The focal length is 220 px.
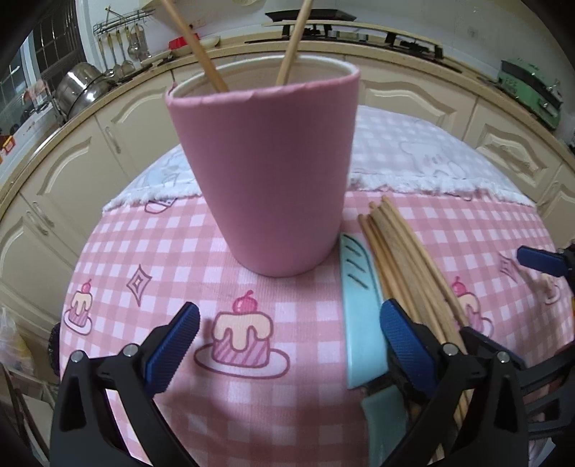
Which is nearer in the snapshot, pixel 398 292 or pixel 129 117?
pixel 398 292

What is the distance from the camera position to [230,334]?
0.391 feet

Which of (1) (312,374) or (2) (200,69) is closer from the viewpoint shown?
(1) (312,374)

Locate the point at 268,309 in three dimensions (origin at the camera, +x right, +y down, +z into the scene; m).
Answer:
(-0.013, 0.041, 0.128)

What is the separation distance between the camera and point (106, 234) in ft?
0.563

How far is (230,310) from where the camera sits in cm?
12.8

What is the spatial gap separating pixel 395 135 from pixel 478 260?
0.180 meters

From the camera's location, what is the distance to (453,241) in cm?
14.5

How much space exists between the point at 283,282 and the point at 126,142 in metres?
1.034

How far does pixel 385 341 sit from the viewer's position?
0.345ft

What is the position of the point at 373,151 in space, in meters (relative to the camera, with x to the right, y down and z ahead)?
(0.090, -0.095, 0.211)

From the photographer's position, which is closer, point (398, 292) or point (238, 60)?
point (398, 292)

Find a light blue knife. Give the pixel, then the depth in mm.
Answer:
[359,308], 119 mm

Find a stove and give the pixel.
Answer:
(352, 32)

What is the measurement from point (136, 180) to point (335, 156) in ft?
0.827

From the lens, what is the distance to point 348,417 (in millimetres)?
87

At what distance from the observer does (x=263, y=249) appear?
0.376ft

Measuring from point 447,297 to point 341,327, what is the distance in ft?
0.253

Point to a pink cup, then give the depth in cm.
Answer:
(266, 172), 7.4 cm

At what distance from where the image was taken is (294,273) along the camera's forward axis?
0.449ft

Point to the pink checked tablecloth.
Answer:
(179, 251)
